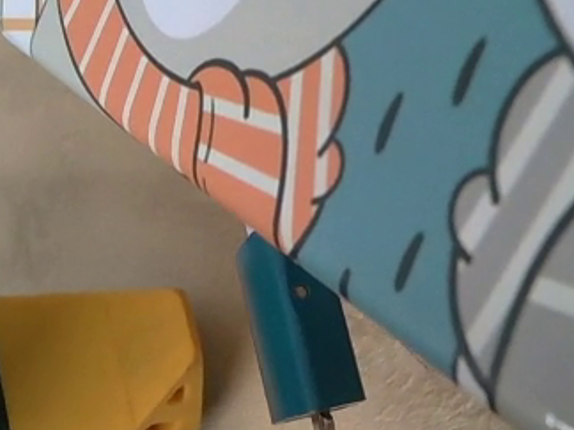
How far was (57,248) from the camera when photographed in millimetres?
242

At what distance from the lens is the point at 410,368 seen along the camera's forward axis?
0.126 metres

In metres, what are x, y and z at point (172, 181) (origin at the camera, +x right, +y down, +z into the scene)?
(-0.030, -0.009, 0.189)

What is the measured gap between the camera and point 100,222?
21.9cm

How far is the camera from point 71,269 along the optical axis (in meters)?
0.233

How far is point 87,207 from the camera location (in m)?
0.226

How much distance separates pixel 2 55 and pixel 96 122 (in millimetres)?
86

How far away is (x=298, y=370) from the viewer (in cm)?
8.6

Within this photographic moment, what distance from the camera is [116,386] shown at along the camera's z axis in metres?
0.147

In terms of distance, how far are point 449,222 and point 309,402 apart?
0.048 metres

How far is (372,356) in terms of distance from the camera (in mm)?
133

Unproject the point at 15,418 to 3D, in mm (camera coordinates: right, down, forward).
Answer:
(-57, 43, 149)

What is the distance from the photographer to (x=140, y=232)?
20.1 cm

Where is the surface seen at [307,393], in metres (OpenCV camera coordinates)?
(0.003, 0.022, 0.086)
